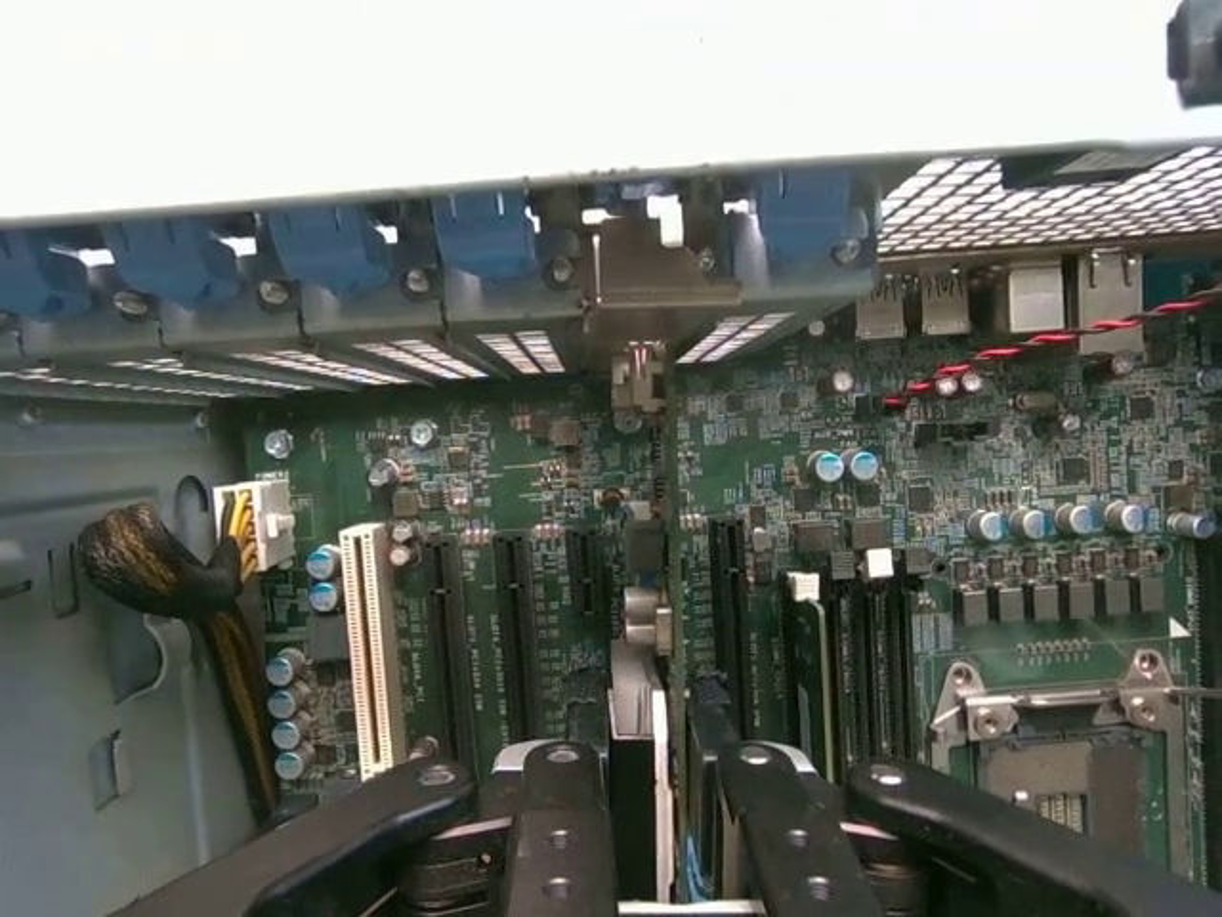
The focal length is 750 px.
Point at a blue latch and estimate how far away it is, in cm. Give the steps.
Position in the image: (487, 237)
Edges: (438, 243), (533, 228)
Apparent size = sqrt((533 - 438)^2 + (243 - 228)^2) = 96 px
True size ≈ 1.2 cm
Distance = focal length * true size / apparent size = 750 * 1.2 / 96 = 9.4 cm
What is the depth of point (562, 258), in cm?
10.6
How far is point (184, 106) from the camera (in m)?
0.065
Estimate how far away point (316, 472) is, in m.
0.215
